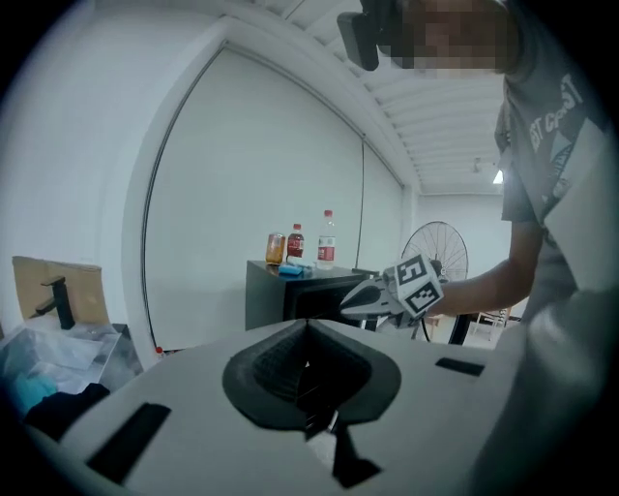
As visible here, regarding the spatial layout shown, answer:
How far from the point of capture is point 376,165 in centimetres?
183.0

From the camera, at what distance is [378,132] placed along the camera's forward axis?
4.913 feet

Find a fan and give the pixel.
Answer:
(434, 248)

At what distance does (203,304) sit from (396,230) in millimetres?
2871

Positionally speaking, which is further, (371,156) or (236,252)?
(371,156)

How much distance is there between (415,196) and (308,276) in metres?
3.571

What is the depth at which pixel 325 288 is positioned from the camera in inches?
15.55

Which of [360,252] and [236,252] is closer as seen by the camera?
[236,252]

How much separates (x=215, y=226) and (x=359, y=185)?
148.6 centimetres

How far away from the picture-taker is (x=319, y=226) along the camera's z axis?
1.171 m

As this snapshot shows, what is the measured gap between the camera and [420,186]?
2943mm

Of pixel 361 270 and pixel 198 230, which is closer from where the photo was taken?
pixel 361 270

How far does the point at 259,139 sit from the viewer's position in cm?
78.9

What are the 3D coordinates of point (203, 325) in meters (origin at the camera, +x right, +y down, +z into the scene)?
(-0.591, 0.438, 0.664)

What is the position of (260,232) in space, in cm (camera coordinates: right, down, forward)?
(-29.0, -9.5, 86.1)

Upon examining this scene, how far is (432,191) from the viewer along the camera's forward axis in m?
2.836

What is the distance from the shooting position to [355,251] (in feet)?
5.116

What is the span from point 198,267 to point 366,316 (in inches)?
31.07
